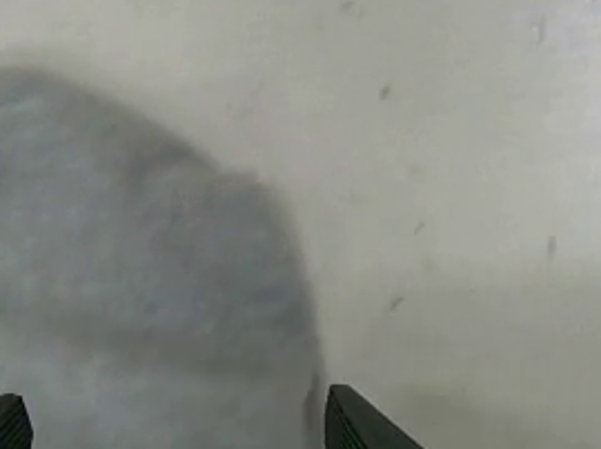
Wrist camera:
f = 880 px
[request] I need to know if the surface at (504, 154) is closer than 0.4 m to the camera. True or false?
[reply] True
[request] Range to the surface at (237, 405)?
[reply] It's about 0.213 m away.
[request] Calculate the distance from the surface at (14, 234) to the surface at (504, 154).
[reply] Estimated: 0.133 m.
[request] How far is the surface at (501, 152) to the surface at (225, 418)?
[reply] I'd say 0.090 m.
